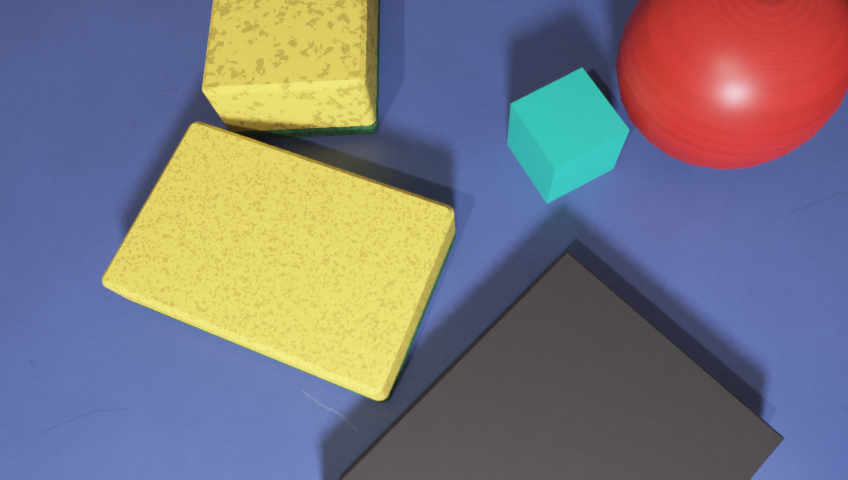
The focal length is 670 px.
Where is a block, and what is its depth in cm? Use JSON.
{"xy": [565, 134], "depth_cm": 23.7}
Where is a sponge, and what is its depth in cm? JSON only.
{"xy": [287, 258], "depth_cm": 23.4}
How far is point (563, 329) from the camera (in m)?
0.223
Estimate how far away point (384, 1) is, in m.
0.302
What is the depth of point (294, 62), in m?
0.249
